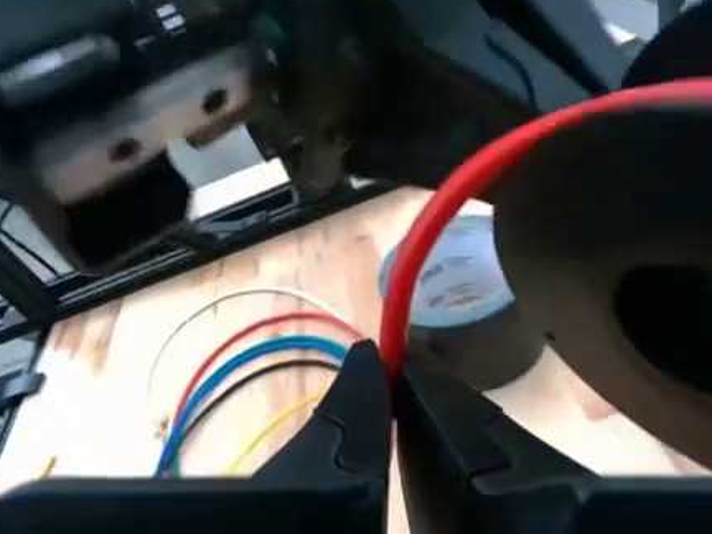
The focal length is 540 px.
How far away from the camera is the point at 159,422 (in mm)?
452

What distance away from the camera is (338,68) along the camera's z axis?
104mm

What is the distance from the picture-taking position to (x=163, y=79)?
100mm

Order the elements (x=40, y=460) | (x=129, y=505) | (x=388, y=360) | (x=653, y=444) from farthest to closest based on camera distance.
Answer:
1. (x=40, y=460)
2. (x=653, y=444)
3. (x=388, y=360)
4. (x=129, y=505)

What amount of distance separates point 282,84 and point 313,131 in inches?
0.45

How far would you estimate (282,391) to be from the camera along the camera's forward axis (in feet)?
1.41

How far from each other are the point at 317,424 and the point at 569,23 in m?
0.09

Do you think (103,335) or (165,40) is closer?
(165,40)

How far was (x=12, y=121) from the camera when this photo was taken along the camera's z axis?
84mm

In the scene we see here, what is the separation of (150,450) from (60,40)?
16.46 inches

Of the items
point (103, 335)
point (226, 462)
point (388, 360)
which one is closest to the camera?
point (388, 360)

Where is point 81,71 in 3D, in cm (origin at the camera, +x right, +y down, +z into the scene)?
(-4.6, -3.3, 8.8)

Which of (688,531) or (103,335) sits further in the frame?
(103,335)

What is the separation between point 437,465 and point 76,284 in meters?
0.67

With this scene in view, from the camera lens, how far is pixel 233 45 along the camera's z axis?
4.17 inches

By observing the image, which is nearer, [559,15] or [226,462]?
[559,15]

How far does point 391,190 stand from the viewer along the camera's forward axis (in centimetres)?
58.1

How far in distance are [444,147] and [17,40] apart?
0.08 m

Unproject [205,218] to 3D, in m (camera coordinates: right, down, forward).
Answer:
(-0.181, -0.058, 0.633)

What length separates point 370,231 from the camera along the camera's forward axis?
1.785 ft

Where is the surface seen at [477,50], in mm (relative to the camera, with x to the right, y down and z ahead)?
(22, -40, 98)

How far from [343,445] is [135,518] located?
3.3 cm

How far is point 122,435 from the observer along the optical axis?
456mm
